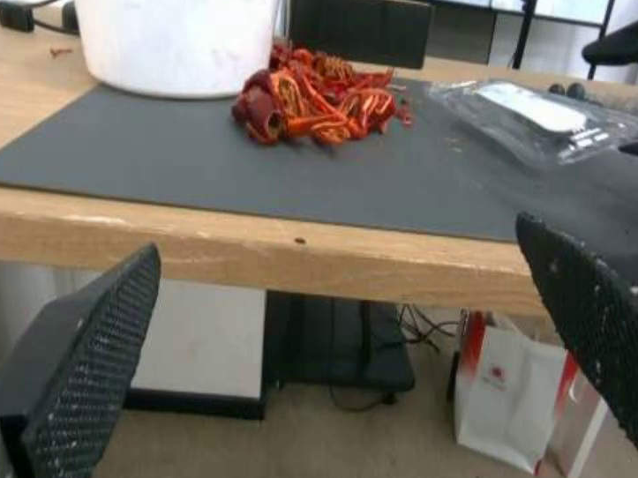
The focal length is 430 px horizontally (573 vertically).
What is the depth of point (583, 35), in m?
2.76
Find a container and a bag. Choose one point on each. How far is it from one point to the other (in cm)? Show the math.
Container: at (166, 30), depth: about 37.0 cm
Bag: at (513, 378), depth: about 105.1 cm
Difference in the image plane: about 77.8 cm
Depth difference = 105.1 - 37.0 = 68.1 cm
Distance = sqrt(difference in the image plane^2 + depth difference^2) = sqrt(77.8^2 + 68.1^2) = 103.4 cm
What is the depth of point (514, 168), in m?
0.36
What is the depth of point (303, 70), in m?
0.44
